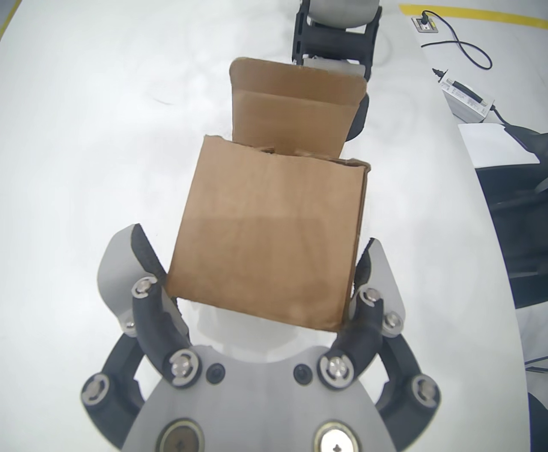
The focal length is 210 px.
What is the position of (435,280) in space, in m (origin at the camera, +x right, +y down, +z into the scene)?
(0.146, 0.042, 0.165)

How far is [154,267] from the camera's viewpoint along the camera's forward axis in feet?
0.30

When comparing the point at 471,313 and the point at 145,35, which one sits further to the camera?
the point at 145,35

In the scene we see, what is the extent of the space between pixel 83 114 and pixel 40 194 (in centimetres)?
9.6

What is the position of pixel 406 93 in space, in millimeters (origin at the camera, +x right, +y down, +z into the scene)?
(157, -148, 210)

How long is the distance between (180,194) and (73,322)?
0.457 feet

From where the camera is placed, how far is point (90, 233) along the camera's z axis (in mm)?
178

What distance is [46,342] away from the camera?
15.5 centimetres

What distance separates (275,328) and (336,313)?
0.09 m

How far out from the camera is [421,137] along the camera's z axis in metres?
0.20

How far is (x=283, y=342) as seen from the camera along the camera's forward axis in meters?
0.15

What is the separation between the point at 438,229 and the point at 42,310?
0.35 meters

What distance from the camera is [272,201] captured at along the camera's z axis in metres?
0.09

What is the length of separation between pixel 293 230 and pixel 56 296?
0.697 feet

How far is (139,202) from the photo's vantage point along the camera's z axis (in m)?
0.18

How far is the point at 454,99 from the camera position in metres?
0.81

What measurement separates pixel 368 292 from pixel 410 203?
14.1cm

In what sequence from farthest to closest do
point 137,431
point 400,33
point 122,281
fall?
point 400,33, point 122,281, point 137,431

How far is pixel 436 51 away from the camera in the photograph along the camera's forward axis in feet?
3.05

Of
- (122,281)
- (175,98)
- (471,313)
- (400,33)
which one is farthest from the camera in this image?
(400,33)

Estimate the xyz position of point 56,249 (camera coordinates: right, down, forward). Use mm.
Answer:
(-187, 18, 175)

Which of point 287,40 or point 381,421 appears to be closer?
point 381,421

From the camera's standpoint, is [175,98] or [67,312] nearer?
[67,312]
